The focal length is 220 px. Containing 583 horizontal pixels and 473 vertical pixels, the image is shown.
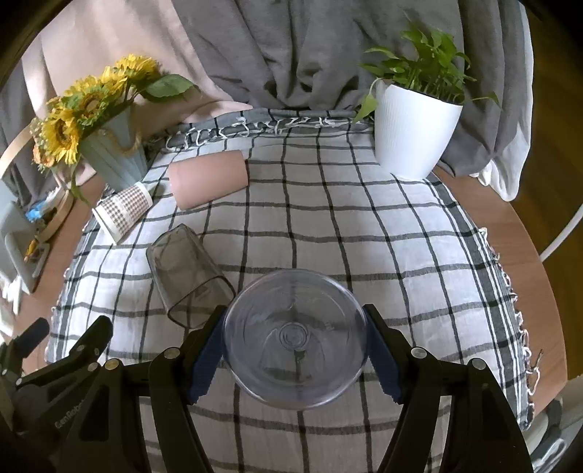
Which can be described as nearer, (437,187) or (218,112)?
(437,187)

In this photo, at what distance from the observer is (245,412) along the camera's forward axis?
161mm

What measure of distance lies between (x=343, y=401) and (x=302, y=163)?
34.3 cm

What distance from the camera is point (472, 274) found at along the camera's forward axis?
0.223 m

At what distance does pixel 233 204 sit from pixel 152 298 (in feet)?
0.561

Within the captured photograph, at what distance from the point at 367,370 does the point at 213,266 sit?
0.568 feet

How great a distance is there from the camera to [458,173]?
335mm

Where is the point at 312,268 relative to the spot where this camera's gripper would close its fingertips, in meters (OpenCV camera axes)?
(0.018, -0.016, 0.115)

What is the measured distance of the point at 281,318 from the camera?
93 mm

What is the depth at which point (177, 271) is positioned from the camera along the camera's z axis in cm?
18.9

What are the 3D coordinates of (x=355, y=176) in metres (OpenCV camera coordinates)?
(0.097, -0.117, 0.335)

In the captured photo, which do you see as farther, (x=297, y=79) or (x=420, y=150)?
(x=297, y=79)

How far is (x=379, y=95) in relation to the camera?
0.816ft

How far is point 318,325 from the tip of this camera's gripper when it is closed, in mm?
39

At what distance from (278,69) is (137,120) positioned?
29.0cm

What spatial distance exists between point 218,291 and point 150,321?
94 millimetres

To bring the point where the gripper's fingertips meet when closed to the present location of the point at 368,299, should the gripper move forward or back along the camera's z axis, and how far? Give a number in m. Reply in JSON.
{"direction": "forward", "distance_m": 0.091}

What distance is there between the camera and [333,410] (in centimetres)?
15.9

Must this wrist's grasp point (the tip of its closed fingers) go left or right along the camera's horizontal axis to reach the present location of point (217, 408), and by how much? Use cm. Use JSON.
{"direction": "left", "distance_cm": 7.3}

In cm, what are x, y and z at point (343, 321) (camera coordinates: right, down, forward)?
(2.1, 3.2, 9.3)

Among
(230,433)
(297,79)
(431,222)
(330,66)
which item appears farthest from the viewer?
(297,79)

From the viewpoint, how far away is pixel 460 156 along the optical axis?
319 mm

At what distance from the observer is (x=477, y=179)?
0.346 meters

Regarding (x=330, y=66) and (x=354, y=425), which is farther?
(x=330, y=66)

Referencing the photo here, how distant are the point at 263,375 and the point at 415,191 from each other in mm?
340

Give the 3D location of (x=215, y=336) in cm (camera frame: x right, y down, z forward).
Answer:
(-3.4, 3.7, 8.6)

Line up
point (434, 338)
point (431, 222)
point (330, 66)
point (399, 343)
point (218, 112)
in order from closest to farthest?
point (399, 343), point (434, 338), point (431, 222), point (330, 66), point (218, 112)
